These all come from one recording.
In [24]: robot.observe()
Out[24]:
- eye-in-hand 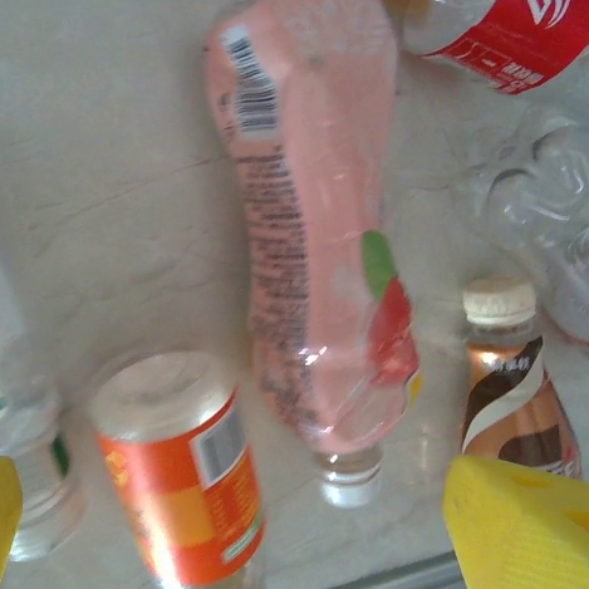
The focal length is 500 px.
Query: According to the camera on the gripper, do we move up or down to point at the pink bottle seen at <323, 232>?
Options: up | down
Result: up
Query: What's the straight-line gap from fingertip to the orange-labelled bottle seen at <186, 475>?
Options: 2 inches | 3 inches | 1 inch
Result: 3 inches
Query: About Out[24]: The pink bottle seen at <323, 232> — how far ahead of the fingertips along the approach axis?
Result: 3 inches
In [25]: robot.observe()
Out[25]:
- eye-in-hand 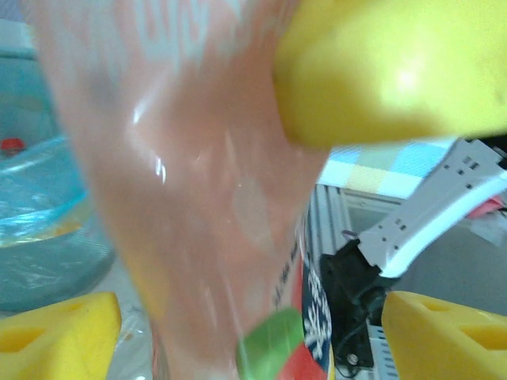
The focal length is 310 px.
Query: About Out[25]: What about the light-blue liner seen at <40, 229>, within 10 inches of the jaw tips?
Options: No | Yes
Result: No
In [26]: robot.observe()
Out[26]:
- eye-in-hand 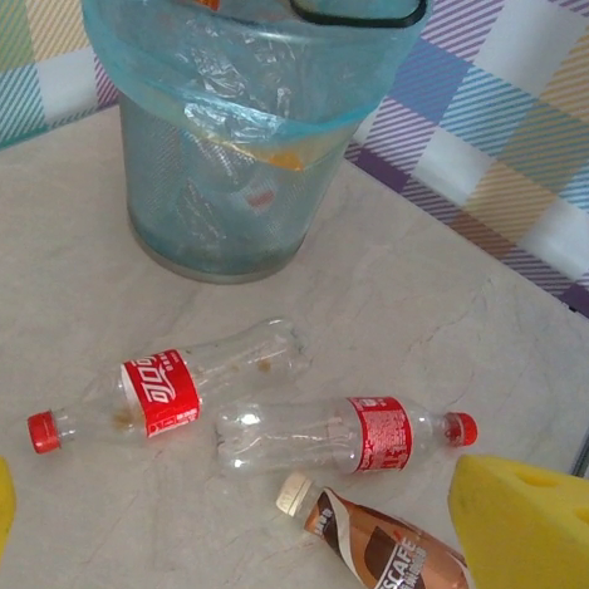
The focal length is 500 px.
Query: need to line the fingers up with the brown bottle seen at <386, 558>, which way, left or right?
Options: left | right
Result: right
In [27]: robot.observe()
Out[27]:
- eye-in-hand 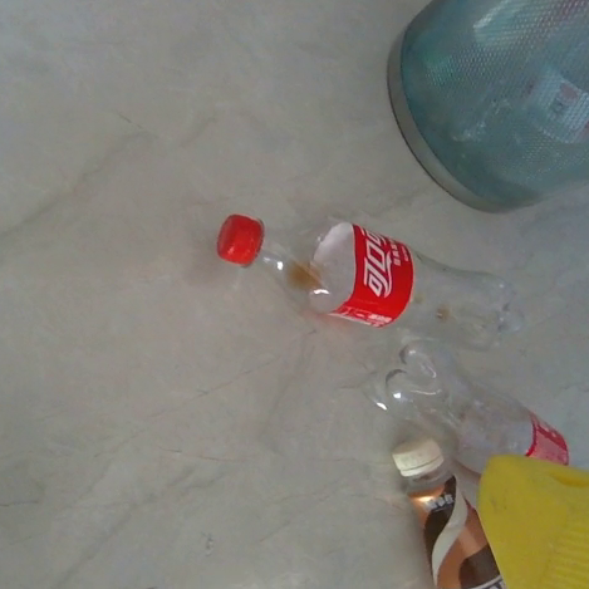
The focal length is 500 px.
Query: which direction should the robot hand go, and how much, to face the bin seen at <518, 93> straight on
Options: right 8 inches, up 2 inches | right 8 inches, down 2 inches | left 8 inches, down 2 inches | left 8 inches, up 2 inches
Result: right 8 inches, up 2 inches
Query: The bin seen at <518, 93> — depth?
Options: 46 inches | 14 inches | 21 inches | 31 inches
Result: 14 inches
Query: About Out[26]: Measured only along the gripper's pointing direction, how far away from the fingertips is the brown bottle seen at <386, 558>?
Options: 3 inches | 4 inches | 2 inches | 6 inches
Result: 6 inches
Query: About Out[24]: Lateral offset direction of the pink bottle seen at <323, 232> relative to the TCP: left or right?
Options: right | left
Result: right
